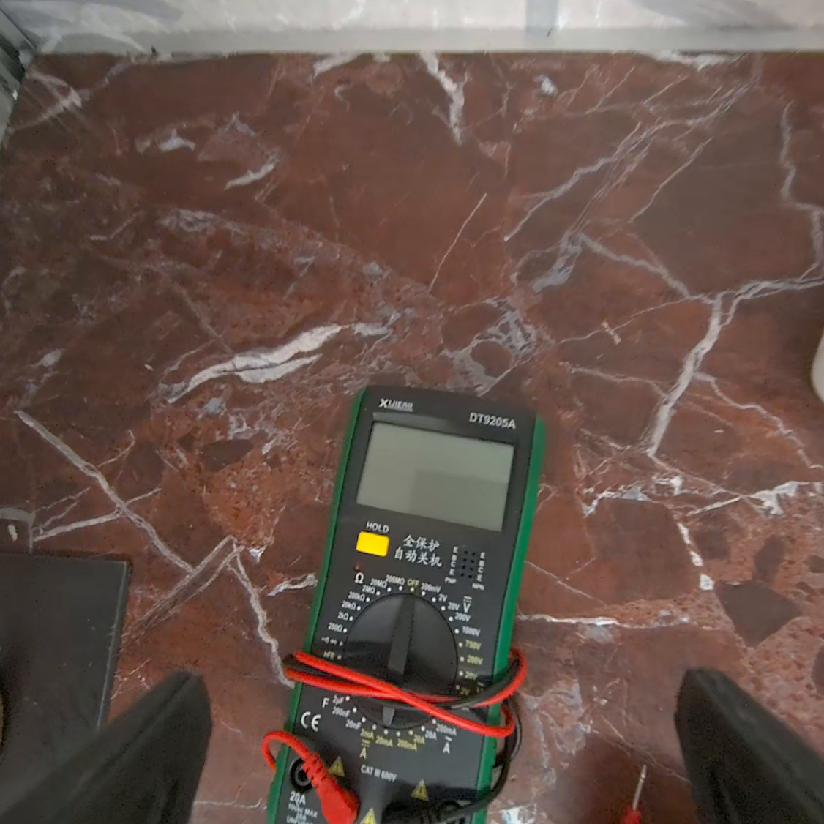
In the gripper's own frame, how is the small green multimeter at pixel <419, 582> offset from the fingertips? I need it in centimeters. 0.9 cm left, 5.5 cm down, 8.5 cm forward
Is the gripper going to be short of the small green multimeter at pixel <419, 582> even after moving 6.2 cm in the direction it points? yes
